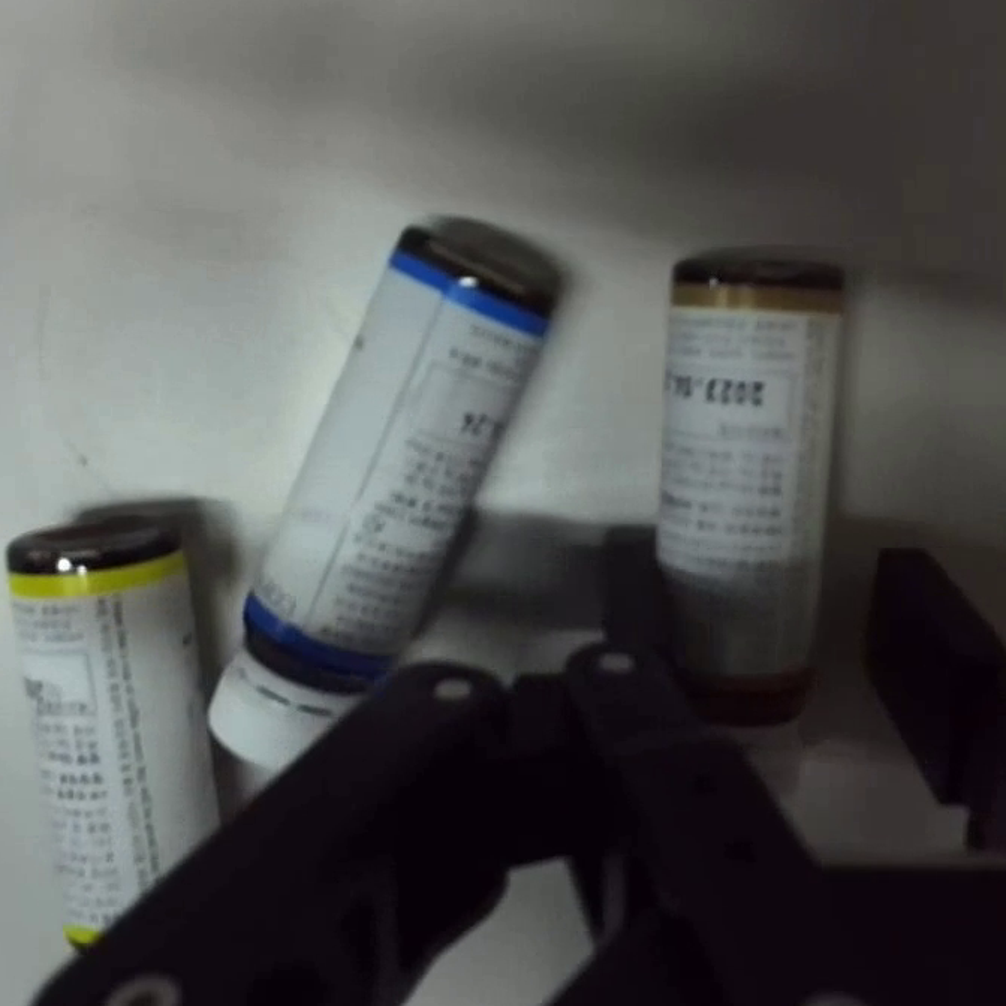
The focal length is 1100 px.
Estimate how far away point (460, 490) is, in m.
0.152
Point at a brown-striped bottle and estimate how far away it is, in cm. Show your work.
Pixel: (750, 451)
Edges: (659, 481), (829, 493)
Size in the image = sqrt((829 - 659)**2 + (493 - 481)**2) = 170 px
Actual size ~ 2.4 cm
Depth = focal length * actual size / size in the image = 1100 * 2.4 / 170 = 15.5 cm
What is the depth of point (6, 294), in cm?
16.5
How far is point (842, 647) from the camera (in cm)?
17.3
